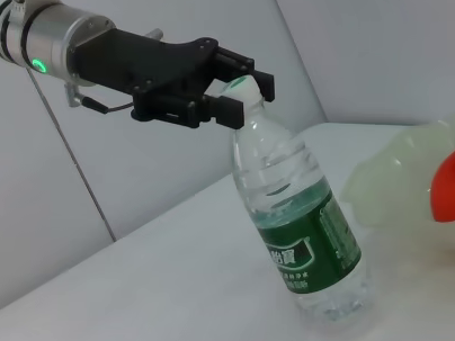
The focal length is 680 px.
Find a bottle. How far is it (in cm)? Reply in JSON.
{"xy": [280, 181], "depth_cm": 45.8}
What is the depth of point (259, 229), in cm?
48.0
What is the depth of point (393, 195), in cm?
60.4
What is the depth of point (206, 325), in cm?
57.7
